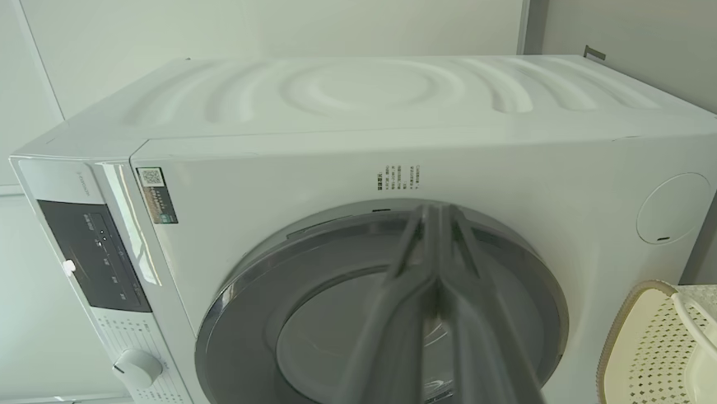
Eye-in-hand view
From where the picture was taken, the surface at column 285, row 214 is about 40.9 cm away.
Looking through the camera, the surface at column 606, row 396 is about 52.6 cm away.
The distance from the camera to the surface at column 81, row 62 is 89.8 cm.
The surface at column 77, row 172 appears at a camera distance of 38.8 cm.
